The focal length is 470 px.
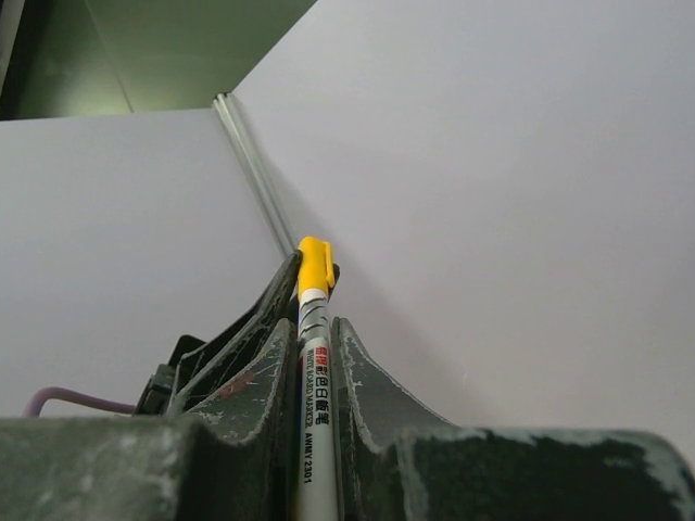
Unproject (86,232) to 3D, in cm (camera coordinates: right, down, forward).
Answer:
(-41.8, -4.4, 73.3)

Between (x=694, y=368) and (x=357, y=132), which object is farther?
(x=357, y=132)

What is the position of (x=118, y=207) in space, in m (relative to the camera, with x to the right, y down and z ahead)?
(-0.388, -0.089, 0.782)

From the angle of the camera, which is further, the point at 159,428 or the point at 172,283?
the point at 172,283

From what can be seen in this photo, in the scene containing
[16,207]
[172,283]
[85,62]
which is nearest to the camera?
[16,207]

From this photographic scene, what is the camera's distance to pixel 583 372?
0.678 metres

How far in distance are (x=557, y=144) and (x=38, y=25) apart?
2.425m

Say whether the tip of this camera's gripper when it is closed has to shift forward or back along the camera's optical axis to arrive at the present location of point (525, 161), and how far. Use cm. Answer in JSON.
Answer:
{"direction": "forward", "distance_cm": 50.9}

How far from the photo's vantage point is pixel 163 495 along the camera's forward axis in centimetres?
3.1

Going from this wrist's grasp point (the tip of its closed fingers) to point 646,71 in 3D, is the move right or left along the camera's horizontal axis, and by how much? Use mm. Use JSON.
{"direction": "right", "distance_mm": 352}

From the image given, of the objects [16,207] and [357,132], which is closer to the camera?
[16,207]

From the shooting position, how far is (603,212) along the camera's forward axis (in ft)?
2.003

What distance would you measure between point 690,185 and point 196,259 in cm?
73.6

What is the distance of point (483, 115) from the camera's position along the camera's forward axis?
2.225 feet

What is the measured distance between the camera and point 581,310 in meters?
0.658

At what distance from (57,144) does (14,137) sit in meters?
0.059

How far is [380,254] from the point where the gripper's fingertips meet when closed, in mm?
716

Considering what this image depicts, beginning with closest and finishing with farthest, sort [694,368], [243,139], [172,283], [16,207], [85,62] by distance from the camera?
[694,368], [16,207], [172,283], [243,139], [85,62]

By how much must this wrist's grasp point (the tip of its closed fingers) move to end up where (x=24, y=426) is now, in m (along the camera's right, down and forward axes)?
(-0.015, -0.009, -0.115)

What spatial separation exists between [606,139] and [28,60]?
2621 mm

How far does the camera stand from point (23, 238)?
67.2 centimetres

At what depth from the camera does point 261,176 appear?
97.0 centimetres

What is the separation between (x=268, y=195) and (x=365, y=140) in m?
0.256

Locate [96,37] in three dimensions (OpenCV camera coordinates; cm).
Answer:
(-102.0, -90.5, 185.8)

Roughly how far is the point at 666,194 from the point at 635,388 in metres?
0.261

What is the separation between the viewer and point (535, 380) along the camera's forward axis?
72.8 centimetres

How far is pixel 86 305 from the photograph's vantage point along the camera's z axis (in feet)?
2.292
